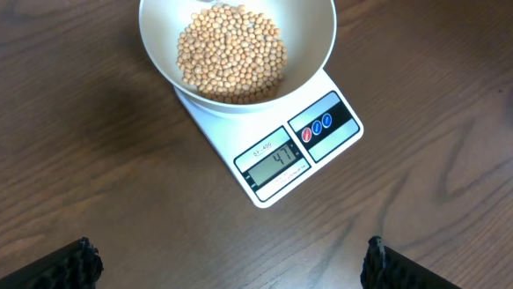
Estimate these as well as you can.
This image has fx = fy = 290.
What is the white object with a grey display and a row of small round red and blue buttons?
It is a digital kitchen scale.
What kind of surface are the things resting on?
They are on a dark brown wooden surface with visible grain.
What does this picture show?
A white bowl of small round beige beans or seeds sits on a digital kitchen scale on a brown wooden table, with the dark tips of a gripper at the bottom corners.
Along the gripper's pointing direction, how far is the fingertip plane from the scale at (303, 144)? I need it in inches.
8.5
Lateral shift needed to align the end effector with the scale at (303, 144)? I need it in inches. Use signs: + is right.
+3.0
